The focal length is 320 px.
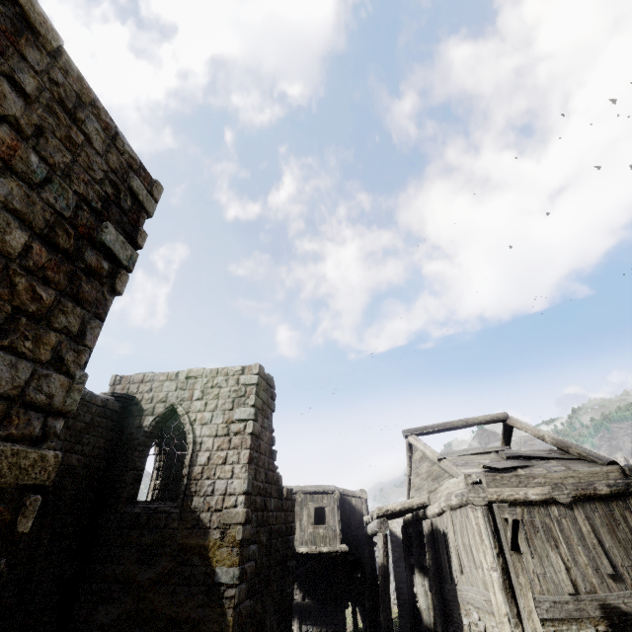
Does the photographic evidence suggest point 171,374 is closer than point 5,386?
No

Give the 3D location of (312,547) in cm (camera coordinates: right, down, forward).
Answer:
(-19, 1272, 1736)

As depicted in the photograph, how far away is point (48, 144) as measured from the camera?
3.66m

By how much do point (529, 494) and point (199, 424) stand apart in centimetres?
1051

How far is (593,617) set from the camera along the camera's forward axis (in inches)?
307

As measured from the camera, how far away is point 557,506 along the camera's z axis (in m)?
9.38

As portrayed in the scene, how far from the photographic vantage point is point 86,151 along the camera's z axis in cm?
418

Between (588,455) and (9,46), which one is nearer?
(9,46)

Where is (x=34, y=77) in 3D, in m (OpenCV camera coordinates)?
(-3.17, -2.69, 3.56)

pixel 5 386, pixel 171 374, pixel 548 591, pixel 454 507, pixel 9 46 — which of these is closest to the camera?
pixel 5 386

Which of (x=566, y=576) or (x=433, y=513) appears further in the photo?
(x=433, y=513)

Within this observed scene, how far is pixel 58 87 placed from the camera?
12.7 ft

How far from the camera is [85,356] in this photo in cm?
388

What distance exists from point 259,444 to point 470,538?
7033 mm

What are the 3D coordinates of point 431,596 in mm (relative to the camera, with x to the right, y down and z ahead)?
(4670, 11405, 12828)

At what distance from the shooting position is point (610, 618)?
7793 mm

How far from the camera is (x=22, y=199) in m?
3.31

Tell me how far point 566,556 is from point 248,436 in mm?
9493

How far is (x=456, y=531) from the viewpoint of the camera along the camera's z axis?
1046 cm

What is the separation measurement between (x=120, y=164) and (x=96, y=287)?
2047 millimetres

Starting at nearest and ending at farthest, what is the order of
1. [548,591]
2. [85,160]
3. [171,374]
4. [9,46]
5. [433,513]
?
[9,46], [85,160], [548,591], [171,374], [433,513]

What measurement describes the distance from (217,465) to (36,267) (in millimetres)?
8257

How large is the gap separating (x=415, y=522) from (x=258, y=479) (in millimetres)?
8919
